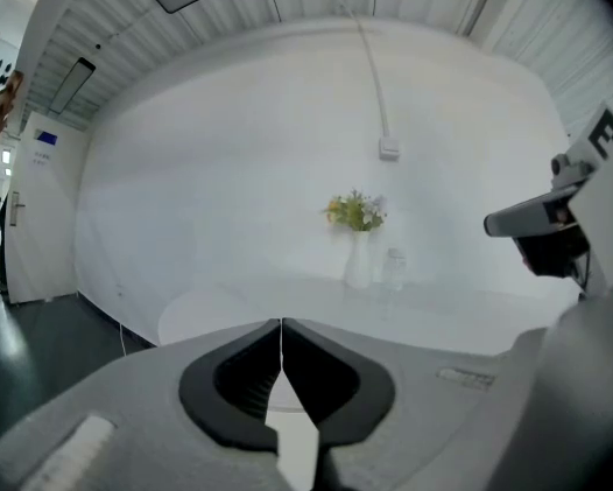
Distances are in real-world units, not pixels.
Q: how far is it the spot at (149, 172) to the spot at (182, 84)
No need to be exact.
A: The vector from the spot at (149, 172) to the spot at (182, 84) has a length of 77cm.
Q: Need depth of the spot at (358, 148) from the camera. No need to be exact.
A: The spot at (358, 148) has a depth from the camera of 74cm.
Q: I'm wondering how far the spot at (358, 148) is from the spot at (181, 168). No need to be exact.
A: The spot at (181, 168) and the spot at (358, 148) are 99cm apart.
Q: Is the spot at (182, 84) out past 200cm from the camera?
A: No.
